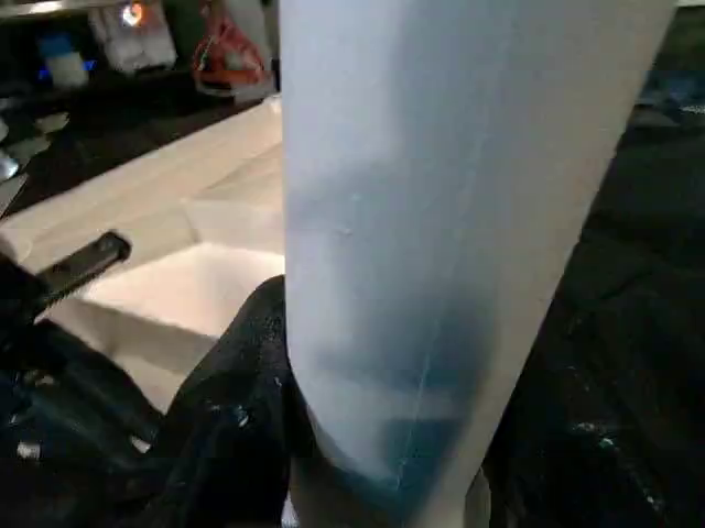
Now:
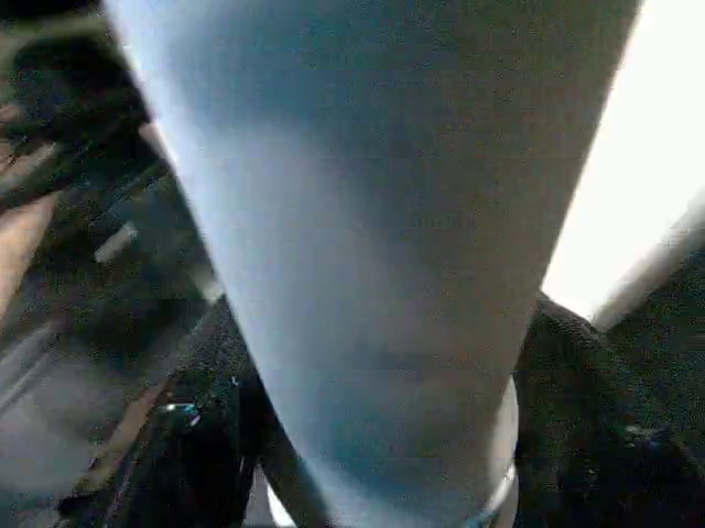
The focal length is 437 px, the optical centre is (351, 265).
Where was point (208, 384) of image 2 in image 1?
on the gripper
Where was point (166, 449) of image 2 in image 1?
on the gripper
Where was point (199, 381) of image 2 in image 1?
on the gripper
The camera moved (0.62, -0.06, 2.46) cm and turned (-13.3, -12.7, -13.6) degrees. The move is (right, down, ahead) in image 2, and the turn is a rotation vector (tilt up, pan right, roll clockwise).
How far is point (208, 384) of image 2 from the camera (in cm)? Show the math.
In image 1: it moves with the camera, so can't triangulate
Depth ≈ 6.7 cm
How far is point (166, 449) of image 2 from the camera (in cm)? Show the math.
In image 1: it moves with the camera, so can't triangulate
Depth ≈ 5.7 cm
